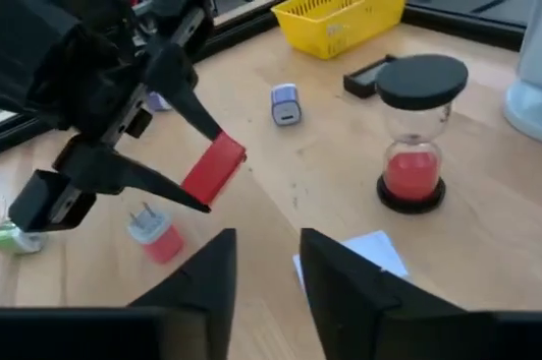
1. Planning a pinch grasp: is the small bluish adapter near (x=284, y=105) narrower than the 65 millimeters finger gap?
yes
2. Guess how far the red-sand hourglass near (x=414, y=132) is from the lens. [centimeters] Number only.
20.0
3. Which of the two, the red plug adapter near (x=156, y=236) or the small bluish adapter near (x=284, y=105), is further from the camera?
small bluish adapter
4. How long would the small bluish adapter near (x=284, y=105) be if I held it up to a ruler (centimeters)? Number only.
4.4
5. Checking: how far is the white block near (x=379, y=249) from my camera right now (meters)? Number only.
0.208
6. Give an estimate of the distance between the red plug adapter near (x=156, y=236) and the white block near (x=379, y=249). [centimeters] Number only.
15.6
